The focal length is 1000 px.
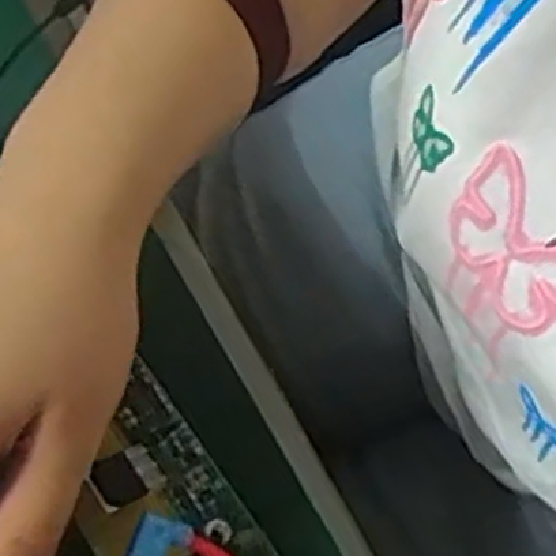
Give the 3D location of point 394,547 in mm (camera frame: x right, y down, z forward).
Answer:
(52, 120, 459)

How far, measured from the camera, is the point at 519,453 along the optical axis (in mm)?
333

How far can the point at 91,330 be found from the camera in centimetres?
26.7

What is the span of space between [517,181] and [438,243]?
0.03 meters

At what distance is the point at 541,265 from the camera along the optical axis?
0.25 m

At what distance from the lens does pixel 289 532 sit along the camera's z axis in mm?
326

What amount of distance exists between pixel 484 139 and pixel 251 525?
0.14 m

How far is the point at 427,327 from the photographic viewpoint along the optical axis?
19.53 inches

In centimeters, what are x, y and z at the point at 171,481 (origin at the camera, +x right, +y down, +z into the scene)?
(-3.5, 6.6, 32.8)

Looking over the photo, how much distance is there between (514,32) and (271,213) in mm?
266

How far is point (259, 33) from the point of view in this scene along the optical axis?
0.34 meters

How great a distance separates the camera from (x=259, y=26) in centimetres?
33.7

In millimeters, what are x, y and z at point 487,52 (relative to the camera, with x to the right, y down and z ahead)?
(51, -55, 245)

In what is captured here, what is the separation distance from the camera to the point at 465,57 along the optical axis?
0.25m

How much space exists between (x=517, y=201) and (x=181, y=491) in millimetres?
147

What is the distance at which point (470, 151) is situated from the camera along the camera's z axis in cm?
25.6
